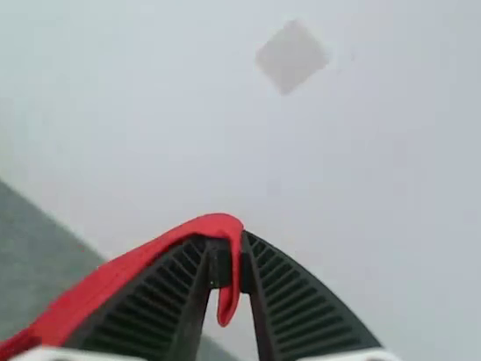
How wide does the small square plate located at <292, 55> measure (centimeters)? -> 6.3 cm
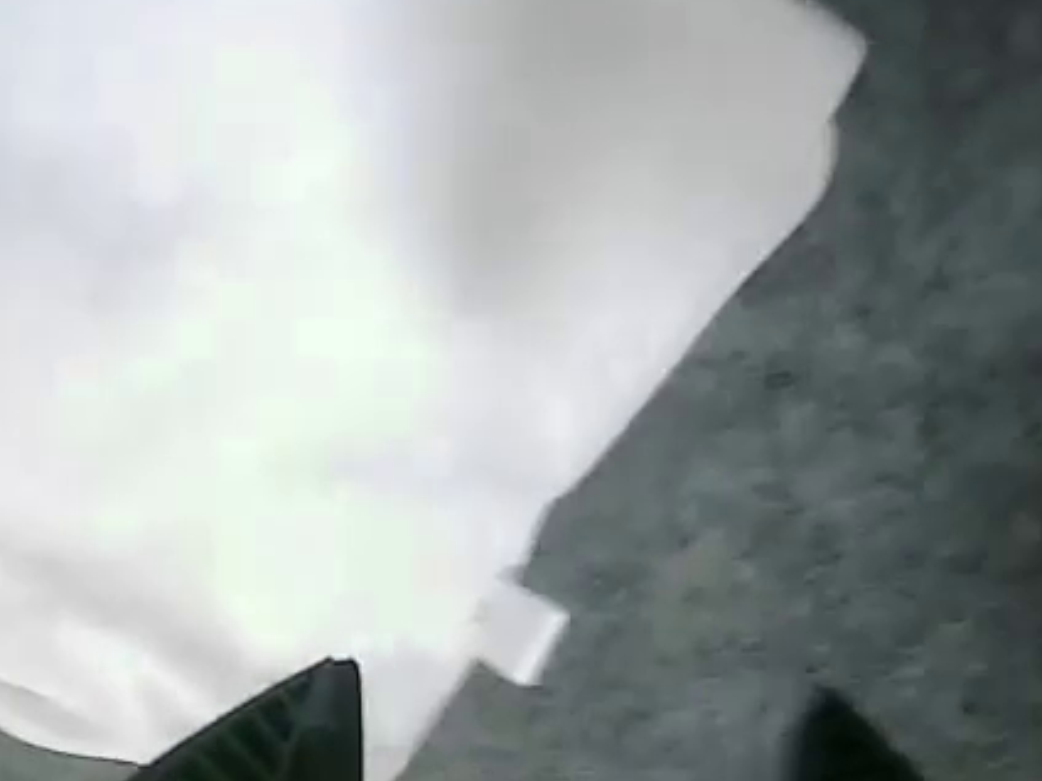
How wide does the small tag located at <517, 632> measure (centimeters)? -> 1.5 cm
